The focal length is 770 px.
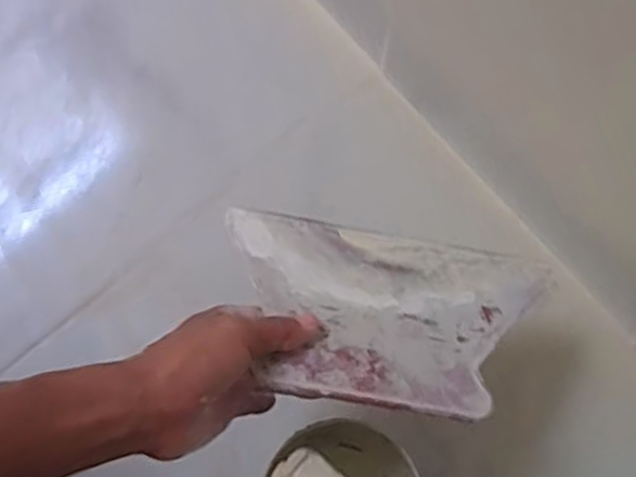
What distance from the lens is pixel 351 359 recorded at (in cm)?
45.9

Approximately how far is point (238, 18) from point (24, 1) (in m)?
0.180

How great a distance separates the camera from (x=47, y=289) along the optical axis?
0.619 m

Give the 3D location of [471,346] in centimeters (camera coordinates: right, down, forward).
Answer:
(9.5, 6.7, 47.1)

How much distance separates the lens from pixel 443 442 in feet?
1.893

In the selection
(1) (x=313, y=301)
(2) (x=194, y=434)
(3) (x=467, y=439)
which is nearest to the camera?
(2) (x=194, y=434)

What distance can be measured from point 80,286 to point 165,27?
0.734 feet

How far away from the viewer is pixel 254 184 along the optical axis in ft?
2.086

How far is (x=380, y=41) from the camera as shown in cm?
64.3

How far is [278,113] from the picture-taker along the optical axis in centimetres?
64.0

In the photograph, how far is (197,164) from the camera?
2.092 feet

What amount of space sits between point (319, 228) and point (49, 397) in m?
0.205

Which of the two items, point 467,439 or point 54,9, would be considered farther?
point 54,9

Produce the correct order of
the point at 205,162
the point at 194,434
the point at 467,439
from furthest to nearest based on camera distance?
the point at 205,162, the point at 467,439, the point at 194,434

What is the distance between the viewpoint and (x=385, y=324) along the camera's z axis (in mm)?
475

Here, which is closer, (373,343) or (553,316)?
(373,343)

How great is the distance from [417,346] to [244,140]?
0.256 m

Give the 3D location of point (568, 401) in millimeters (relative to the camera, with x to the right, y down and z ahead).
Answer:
(193, 126, 581)

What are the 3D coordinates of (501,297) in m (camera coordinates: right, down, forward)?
(0.120, 0.039, 0.496)

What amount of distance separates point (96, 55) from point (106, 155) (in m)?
0.086

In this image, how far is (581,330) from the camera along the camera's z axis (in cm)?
58.5

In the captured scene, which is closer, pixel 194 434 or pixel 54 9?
pixel 194 434

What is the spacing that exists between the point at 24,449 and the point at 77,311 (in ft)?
0.803
